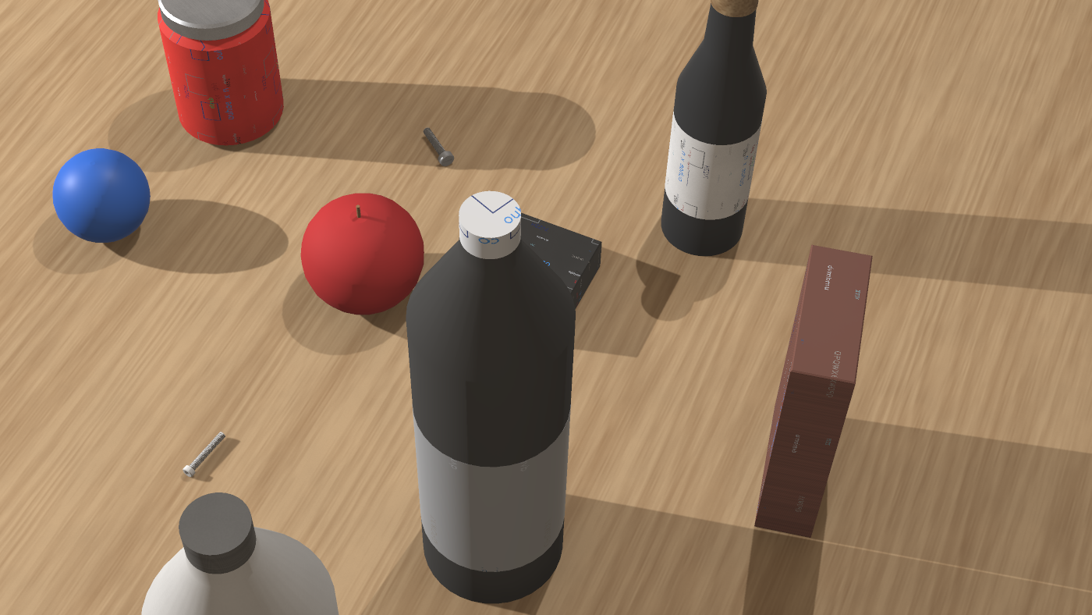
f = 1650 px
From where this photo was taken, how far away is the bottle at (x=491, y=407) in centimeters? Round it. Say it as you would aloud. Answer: Eighty-four centimetres
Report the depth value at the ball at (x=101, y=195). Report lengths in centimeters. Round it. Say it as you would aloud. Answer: One hundred thirteen centimetres
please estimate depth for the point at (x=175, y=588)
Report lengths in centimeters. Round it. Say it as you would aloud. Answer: Seventy-one centimetres
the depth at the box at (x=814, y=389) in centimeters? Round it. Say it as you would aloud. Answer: Ninety-two centimetres
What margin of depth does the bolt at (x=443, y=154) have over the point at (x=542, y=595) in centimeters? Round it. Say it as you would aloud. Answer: Twenty-one centimetres
